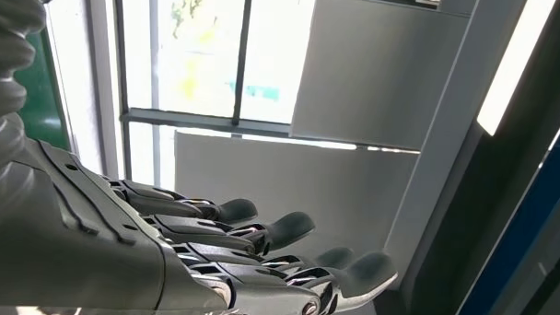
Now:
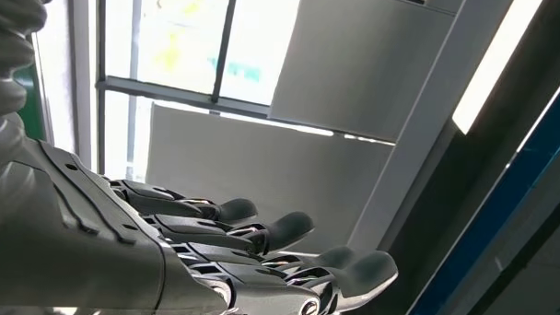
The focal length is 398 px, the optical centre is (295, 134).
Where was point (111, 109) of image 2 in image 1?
[136, 140]
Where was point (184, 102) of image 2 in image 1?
[206, 127]
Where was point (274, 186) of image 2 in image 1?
[301, 204]
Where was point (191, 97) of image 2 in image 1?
[212, 121]
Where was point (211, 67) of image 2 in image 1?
[229, 91]
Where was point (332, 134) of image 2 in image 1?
[355, 147]
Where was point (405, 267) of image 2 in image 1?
[442, 275]
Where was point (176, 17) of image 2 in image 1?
[192, 46]
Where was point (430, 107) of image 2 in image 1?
[452, 112]
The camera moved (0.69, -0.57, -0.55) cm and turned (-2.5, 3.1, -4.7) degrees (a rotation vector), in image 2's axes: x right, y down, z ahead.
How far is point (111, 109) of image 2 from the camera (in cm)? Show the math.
Match in image 1: (136, 140)
Lens distortion: small
With the camera's turn undone = (136, 140) rotated by (2.5, -3.1, 4.7) degrees = (111, 108)
Parallax in y = 108 - 109 = -1 px, too small to triangulate
Depth: about 308.7 cm
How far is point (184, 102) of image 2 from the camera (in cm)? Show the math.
Match in image 1: (206, 127)
Lens distortion: small
With the camera's turn undone = (206, 127) rotated by (2.5, -3.1, 4.7) degrees = (185, 101)
Parallax in x = 185 - 184 = 1 px, too small to triangulate
Depth: about 306.6 cm
